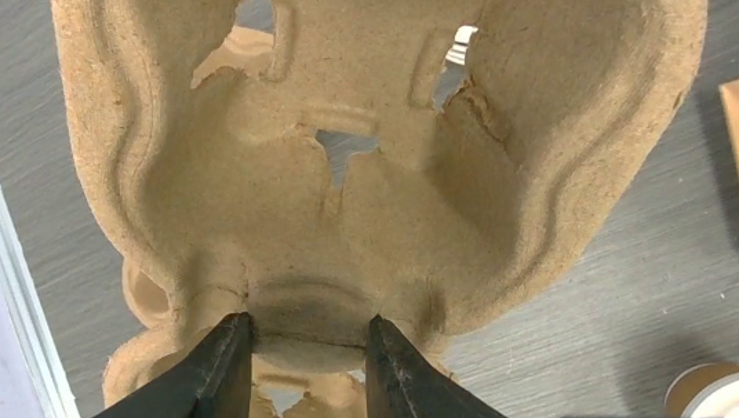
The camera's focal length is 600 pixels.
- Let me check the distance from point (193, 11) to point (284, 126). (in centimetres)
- 4.7 centimetres
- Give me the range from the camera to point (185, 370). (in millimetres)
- 99 millimetres
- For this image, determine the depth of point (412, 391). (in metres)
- 0.094 metres
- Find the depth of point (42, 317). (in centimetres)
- 50.5 centimetres
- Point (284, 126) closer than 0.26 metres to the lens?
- Yes
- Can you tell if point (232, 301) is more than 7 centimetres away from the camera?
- Yes
